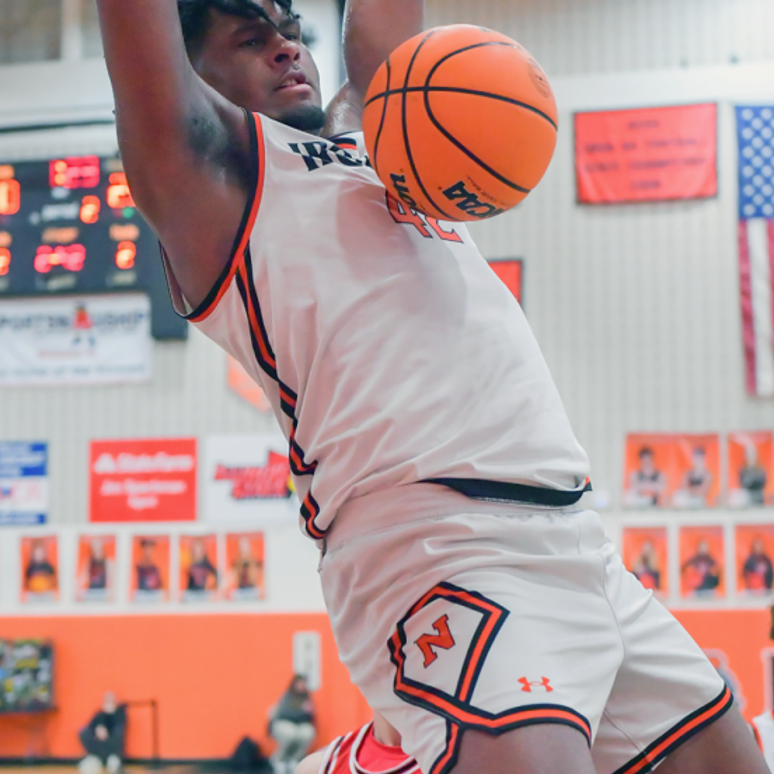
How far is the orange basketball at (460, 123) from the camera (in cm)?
233.4
